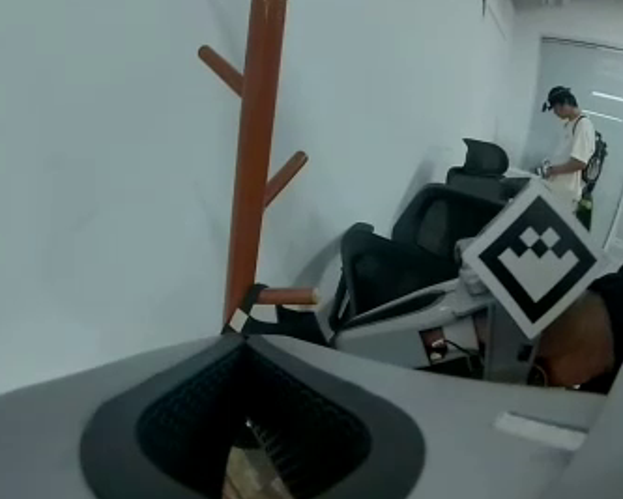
> Judge whether point (x=463, y=62) lies more than 690 millimeters away from the camera. (yes/no)
Yes
> Measure the straight-line distance from point (x=362, y=333) to the rack at (x=264, y=64). Report lengths in mm. Number only.
242
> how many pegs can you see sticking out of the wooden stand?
there are three pegs visible on the stand.
> Which one is less deep in the scene, point (x=122, y=77) or the rack at (x=264, y=64)?
rack at (x=264, y=64)
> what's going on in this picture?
a grey gripper is in the foreground of a white-walled room, with a reddish-brown wooden stand, black office chairs and someone in a black cap standing in the back.
> camera to point (x=128, y=256) distance pls
Report lengths in mm. Number only.
529
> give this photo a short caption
a gripper's view of an office corner with a wooden coat stand and black chairs.
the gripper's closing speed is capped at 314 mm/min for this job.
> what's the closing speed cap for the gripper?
it's capped at 314 mm/min.
